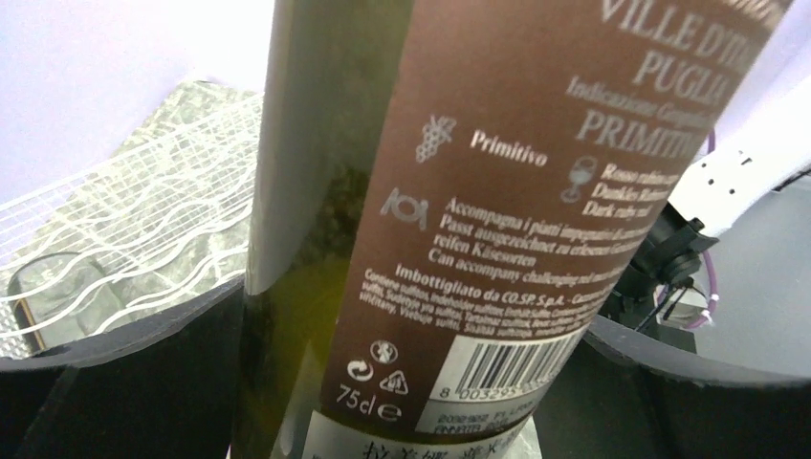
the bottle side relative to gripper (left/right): right
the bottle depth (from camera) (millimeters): 51
